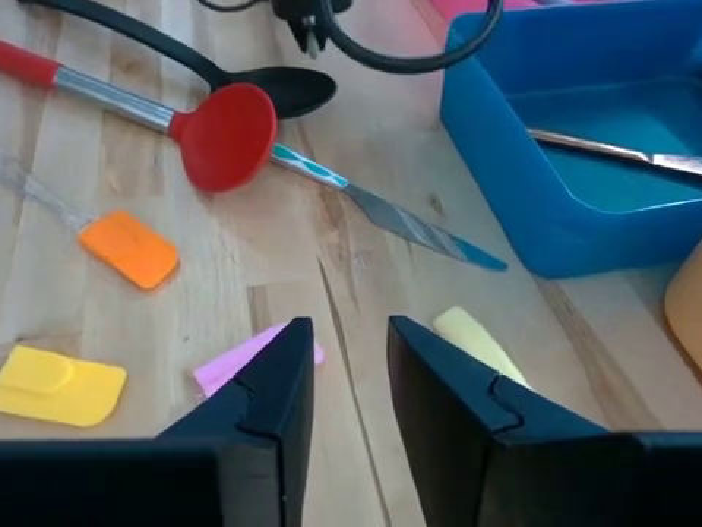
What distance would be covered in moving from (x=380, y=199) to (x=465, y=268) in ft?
0.23

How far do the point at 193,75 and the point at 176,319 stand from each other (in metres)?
0.23

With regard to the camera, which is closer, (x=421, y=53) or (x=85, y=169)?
(x=85, y=169)

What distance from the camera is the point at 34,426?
20.7 centimetres

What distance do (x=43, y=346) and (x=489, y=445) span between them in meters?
0.24

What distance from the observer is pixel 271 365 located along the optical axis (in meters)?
0.08

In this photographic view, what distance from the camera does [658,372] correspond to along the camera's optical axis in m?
0.26

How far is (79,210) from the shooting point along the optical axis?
0.28m

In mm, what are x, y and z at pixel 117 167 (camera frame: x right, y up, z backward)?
(-157, 64, -307)

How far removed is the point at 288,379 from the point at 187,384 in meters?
0.17

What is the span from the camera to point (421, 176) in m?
0.33

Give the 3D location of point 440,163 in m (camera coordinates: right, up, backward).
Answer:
(0.062, 0.070, -0.336)

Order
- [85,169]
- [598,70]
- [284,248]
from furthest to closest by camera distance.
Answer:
[598,70], [85,169], [284,248]

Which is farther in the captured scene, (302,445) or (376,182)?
(376,182)

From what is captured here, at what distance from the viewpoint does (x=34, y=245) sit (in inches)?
10.44

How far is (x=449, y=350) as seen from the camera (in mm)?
89

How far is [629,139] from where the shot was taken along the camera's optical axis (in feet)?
1.21

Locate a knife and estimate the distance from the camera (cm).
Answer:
[411,223], 30.1 cm
